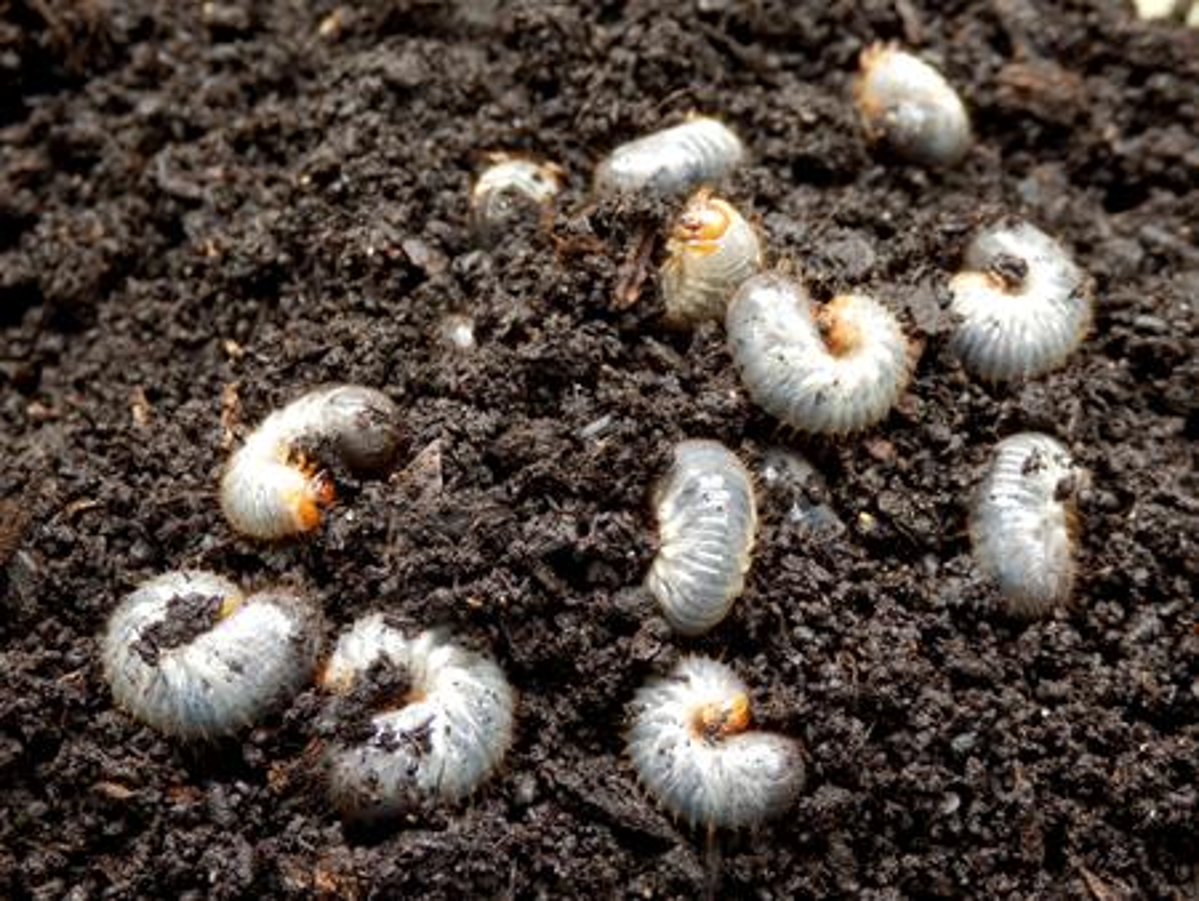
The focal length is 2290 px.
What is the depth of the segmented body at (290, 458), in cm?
29.4
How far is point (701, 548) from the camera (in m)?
0.28
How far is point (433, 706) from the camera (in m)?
0.26
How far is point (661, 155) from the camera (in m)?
0.33
